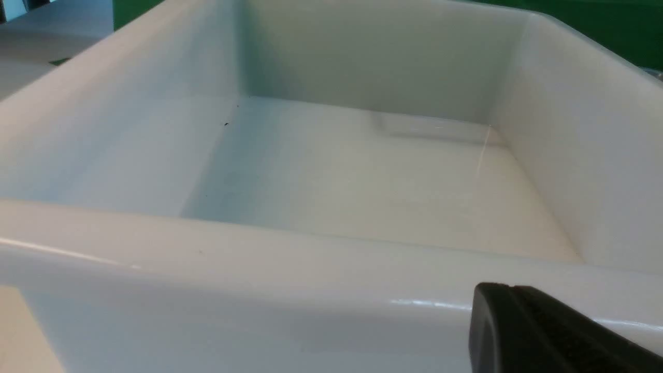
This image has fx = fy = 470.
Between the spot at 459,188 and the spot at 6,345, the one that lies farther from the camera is the spot at 459,188.
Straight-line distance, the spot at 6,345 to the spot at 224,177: 20.6 centimetres.
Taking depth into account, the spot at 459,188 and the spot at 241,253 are 34.3 centimetres apart.
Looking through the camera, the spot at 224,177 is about 41.9 centimetres away.
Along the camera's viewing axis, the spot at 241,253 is 14.5 centimetres out.
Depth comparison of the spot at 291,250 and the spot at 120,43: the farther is the spot at 120,43.
